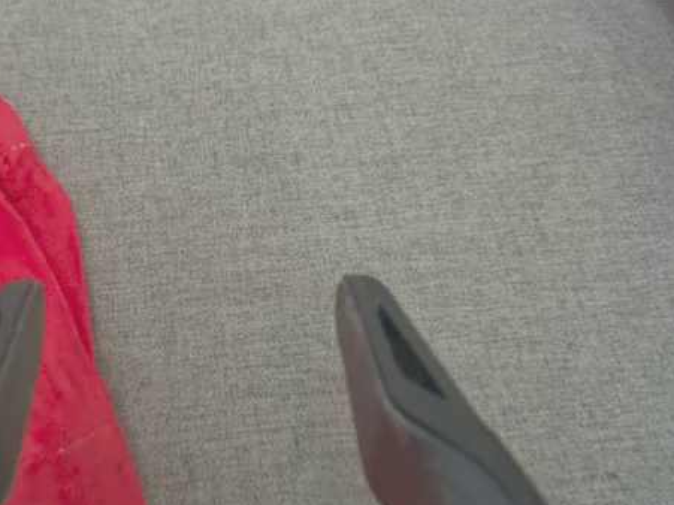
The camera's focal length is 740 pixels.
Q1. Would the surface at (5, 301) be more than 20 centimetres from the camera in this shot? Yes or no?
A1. no

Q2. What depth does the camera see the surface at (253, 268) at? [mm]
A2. Its depth is about 182 millimetres.

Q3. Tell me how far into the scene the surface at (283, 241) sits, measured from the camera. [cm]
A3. I'd estimate 18.7 centimetres.

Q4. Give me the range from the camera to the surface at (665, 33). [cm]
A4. Approximately 24.3 centimetres.

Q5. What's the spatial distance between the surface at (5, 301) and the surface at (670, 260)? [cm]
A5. About 16.3 centimetres apart.

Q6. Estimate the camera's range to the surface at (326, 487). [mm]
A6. Roughly 159 millimetres from the viewpoint.

